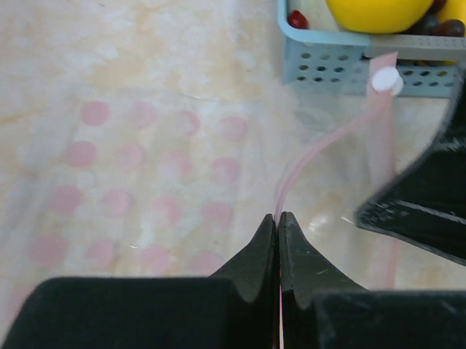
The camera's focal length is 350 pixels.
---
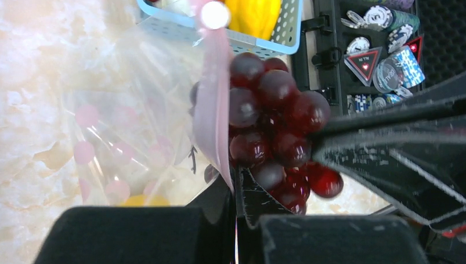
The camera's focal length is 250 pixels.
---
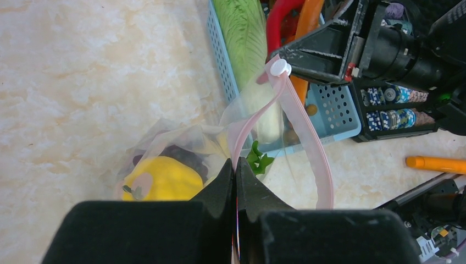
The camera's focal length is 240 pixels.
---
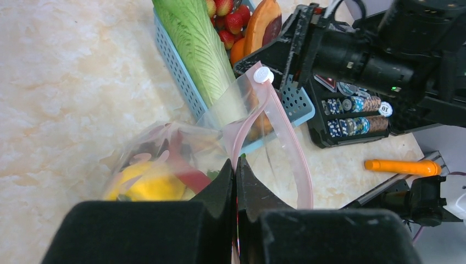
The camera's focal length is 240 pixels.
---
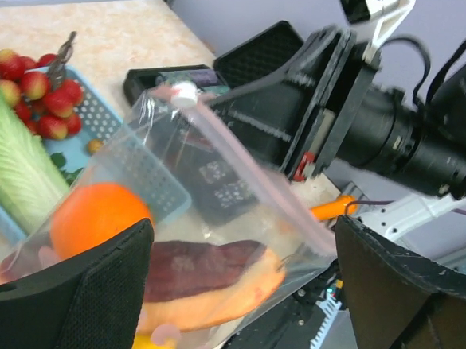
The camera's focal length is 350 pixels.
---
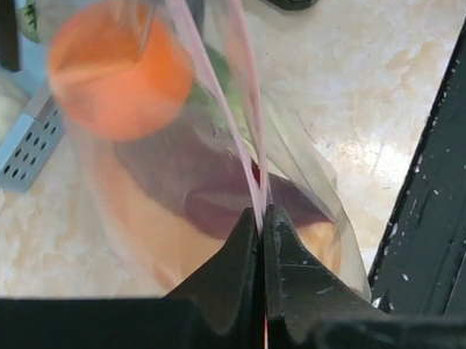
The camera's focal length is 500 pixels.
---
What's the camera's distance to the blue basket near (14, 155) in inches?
roughly 14.4 inches
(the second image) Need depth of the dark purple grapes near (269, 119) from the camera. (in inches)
roughly 5.6 inches
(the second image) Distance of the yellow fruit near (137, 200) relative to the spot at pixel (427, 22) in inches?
roughly 24.4 inches
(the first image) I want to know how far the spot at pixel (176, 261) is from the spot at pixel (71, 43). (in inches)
roughly 9.3 inches
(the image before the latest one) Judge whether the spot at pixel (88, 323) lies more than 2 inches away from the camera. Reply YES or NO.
YES
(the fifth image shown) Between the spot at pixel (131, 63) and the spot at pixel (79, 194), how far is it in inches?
roughly 22.1 inches
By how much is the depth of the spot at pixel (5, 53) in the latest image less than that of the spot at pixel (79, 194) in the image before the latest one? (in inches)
1.8 inches
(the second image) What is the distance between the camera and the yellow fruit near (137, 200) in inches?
roughly 12.9 inches
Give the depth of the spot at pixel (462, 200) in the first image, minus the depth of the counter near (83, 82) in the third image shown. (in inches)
-8.6 inches
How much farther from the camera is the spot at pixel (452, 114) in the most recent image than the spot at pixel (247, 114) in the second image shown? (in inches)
11.7 inches
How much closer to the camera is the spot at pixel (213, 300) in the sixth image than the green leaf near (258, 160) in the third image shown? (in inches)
10.9 inches
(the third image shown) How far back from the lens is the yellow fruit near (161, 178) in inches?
roughly 10.4 inches
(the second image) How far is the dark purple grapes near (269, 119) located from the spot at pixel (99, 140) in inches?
roughly 10.3 inches
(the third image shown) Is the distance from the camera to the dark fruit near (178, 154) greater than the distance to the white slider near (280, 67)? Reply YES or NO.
YES
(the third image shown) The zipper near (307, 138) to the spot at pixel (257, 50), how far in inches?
roughly 8.3 inches
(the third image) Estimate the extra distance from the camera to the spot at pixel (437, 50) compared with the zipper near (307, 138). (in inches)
roughly 2.2 inches
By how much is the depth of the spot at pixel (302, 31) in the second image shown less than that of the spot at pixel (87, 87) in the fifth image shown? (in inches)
4.8 inches
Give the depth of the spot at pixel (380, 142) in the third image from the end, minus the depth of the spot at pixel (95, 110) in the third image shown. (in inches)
10.4 inches
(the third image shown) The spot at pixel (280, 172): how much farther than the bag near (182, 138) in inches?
roughly 3.9 inches
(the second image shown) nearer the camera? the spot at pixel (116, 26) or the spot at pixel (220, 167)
the spot at pixel (220, 167)
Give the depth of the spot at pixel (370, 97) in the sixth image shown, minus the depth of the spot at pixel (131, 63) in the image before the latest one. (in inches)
-11.6 inches
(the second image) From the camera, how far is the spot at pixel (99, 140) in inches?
roughly 12.6 inches
